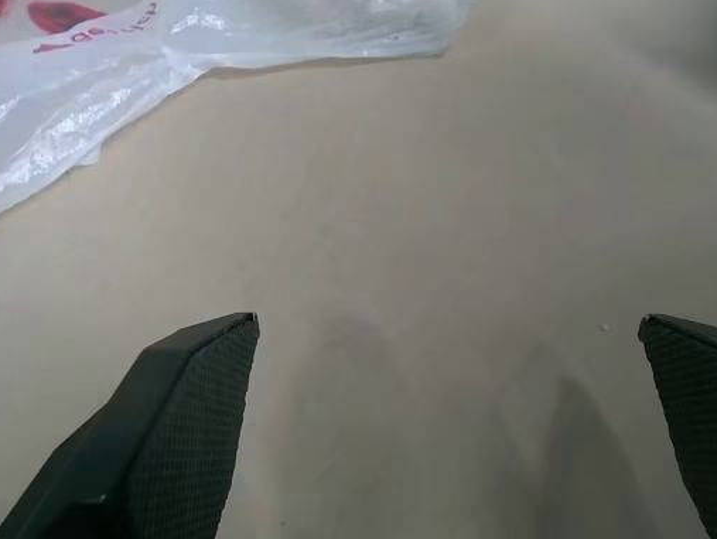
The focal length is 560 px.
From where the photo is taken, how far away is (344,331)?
130mm

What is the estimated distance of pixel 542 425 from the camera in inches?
4.31

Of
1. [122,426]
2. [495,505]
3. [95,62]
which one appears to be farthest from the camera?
[95,62]

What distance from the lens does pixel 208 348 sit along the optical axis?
3.19 inches

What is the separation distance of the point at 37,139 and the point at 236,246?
0.290 feet

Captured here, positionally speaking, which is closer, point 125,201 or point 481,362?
point 481,362

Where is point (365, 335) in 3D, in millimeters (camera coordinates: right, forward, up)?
(2, 129, -15)

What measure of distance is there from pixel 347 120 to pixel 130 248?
0.077 m

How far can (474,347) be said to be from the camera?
0.124m

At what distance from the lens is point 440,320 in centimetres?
13.0

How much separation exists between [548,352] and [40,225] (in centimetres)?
14.3

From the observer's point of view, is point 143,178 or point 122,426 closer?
point 122,426

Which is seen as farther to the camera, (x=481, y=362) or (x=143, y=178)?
(x=143, y=178)

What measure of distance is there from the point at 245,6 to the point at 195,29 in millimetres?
21

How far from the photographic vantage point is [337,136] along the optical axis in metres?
0.178

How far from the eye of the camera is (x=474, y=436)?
0.361 ft

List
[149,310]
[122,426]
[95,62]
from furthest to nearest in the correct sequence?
1. [95,62]
2. [149,310]
3. [122,426]

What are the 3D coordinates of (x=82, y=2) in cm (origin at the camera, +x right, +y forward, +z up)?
(-11.9, 25.2, 11.6)

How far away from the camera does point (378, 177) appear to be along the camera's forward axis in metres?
0.164

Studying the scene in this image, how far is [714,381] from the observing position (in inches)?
2.98

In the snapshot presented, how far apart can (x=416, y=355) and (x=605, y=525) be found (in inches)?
1.97

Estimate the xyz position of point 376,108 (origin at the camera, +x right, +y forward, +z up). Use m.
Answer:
(0.006, 0.185, 0.053)

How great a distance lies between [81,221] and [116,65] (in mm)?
76
